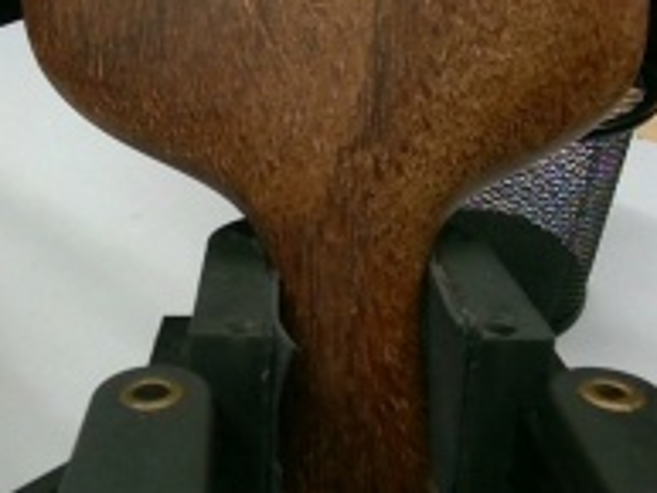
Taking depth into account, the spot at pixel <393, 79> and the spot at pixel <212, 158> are 2 centimetres apart.
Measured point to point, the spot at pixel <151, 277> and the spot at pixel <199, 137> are 25 centimetres apart.
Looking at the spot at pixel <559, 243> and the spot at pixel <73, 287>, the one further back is the spot at pixel <73, 287>.
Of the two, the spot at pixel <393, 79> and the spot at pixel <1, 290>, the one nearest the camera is the spot at pixel <393, 79>.
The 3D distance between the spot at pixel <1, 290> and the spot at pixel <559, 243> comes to 22 centimetres.
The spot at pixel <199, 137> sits 7 centimetres from the camera.
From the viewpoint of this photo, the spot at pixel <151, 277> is 31 centimetres away.
